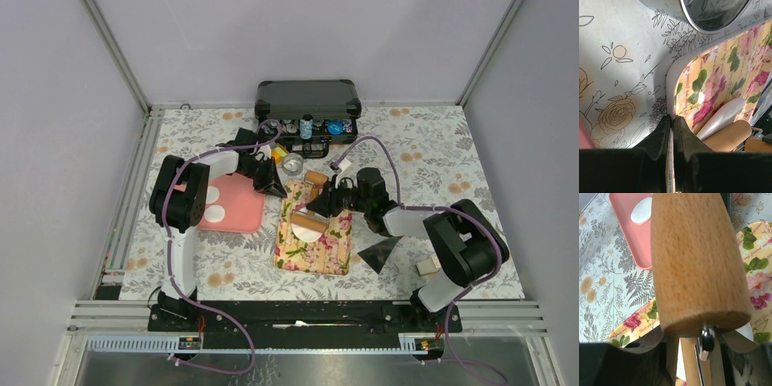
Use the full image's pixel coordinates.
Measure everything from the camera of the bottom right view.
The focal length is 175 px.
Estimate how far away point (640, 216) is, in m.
0.35
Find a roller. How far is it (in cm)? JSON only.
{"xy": [695, 261], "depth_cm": 7.3}
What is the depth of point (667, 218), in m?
0.08
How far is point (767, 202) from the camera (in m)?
0.23
